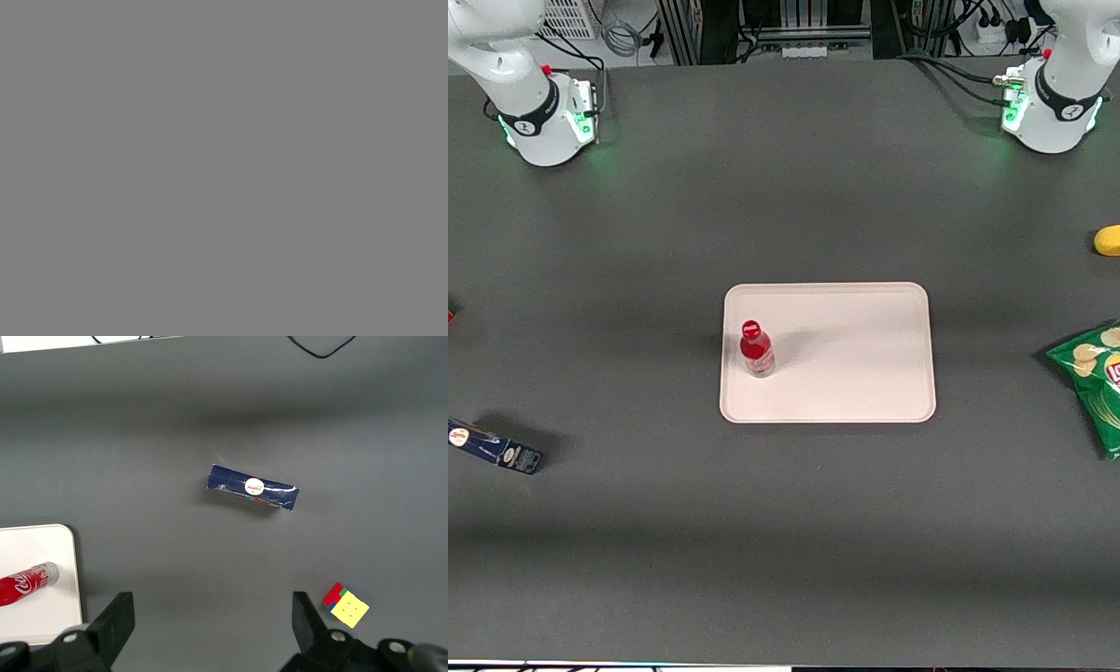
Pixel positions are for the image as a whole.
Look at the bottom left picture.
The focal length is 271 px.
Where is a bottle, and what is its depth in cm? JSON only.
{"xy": [24, 583], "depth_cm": 51.0}
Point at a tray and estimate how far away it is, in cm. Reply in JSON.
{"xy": [50, 616], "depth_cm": 60.6}
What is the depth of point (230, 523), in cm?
59.2
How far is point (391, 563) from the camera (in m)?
0.59
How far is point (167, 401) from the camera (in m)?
0.58
